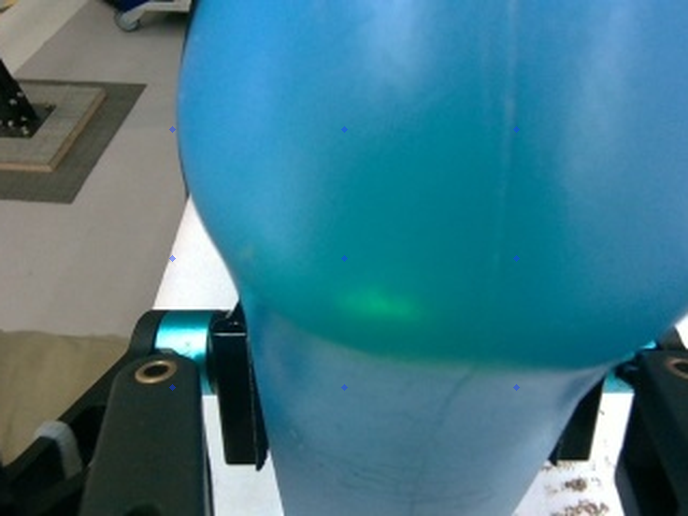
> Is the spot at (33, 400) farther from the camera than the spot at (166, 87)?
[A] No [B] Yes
A
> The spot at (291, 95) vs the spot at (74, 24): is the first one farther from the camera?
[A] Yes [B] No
B
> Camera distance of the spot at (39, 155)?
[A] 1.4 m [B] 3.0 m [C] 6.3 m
A
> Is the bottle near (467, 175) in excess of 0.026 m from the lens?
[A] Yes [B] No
A
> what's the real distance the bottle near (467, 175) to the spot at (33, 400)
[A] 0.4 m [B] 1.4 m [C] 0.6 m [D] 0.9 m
A
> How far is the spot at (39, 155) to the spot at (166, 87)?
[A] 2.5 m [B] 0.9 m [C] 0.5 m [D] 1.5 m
C
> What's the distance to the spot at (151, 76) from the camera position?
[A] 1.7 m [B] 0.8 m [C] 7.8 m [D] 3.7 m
A
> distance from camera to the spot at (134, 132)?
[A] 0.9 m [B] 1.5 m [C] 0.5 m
B
